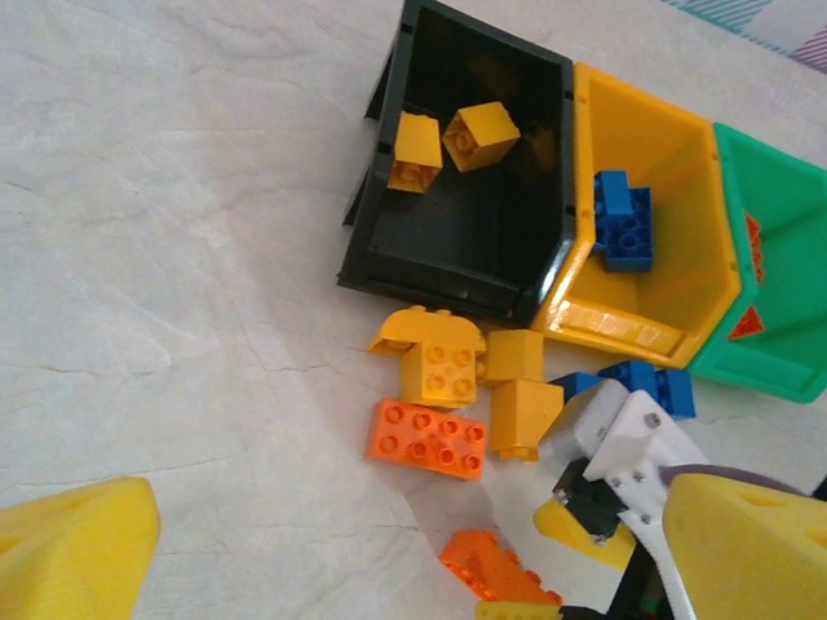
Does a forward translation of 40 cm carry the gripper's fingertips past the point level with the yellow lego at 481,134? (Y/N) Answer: Y
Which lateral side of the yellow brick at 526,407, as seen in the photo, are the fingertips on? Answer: left
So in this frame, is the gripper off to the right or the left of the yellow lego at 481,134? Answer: left
